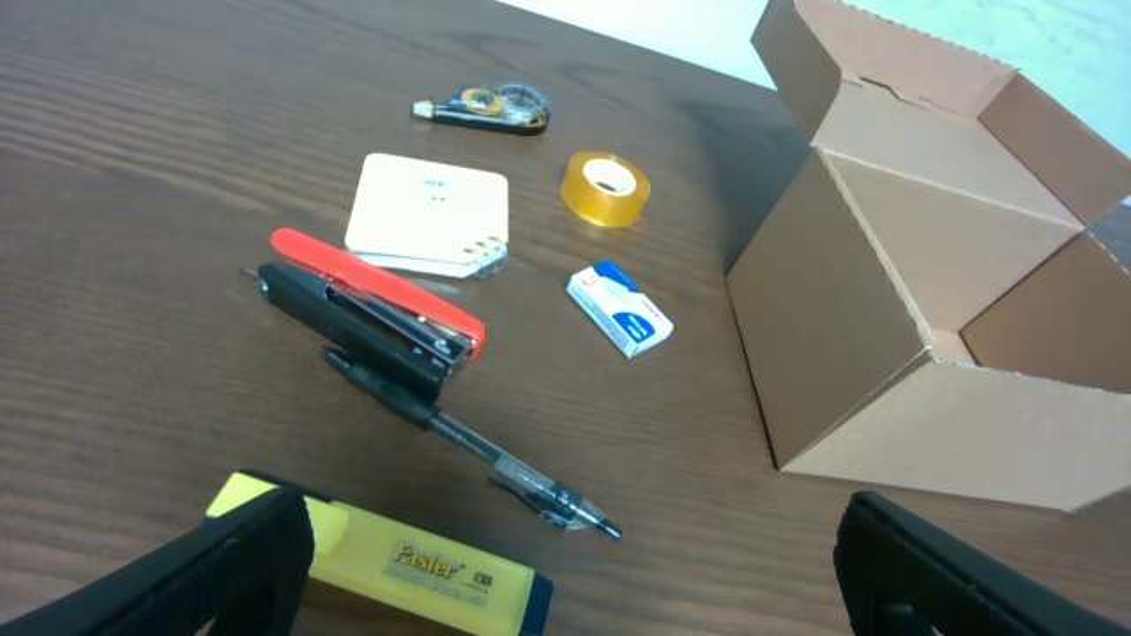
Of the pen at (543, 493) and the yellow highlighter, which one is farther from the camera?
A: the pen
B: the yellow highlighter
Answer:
A
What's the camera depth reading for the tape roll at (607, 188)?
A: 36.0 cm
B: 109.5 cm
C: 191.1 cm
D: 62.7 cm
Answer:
A
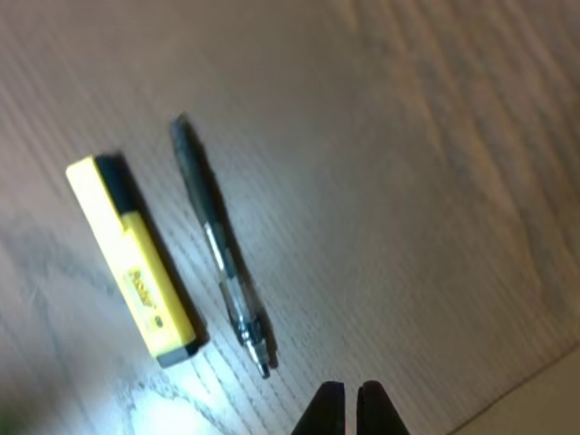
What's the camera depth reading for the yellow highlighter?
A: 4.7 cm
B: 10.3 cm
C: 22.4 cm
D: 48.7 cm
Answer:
C
